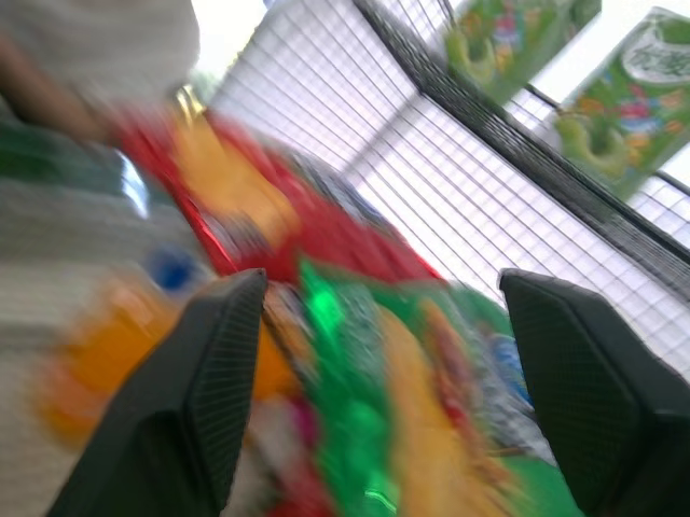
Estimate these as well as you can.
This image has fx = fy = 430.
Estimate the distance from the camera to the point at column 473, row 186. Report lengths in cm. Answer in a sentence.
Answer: It's 84.8 cm away.
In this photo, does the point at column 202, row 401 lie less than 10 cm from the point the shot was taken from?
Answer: Yes.
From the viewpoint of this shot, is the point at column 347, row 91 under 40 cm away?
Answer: No.
